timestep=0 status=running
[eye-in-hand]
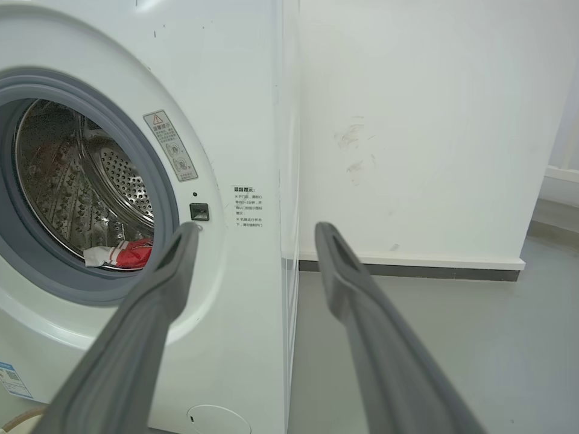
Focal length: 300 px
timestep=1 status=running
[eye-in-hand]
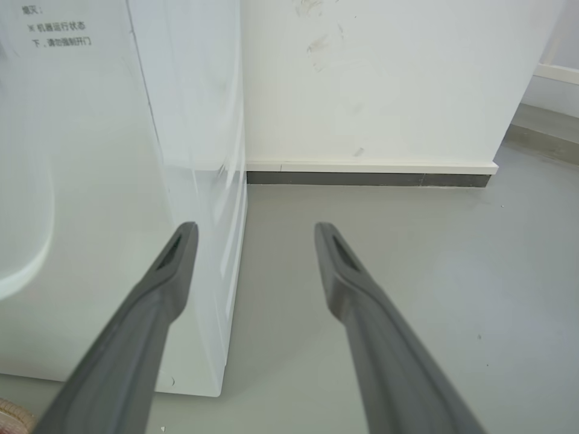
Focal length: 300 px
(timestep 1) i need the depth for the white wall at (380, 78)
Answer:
721 millimeters
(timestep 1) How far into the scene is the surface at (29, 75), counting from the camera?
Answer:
134 millimeters
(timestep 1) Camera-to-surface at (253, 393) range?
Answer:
453 millimeters
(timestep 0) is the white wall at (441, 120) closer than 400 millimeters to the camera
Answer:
no
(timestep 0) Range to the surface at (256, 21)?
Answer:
250 millimeters
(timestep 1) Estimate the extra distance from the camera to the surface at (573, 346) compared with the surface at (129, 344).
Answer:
486 millimeters
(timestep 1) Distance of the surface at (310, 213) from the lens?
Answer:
805 millimeters
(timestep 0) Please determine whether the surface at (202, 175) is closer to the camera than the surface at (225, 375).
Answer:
yes
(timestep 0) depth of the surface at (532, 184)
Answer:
891 millimeters
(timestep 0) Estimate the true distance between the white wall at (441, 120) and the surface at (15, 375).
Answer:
1162 millimeters
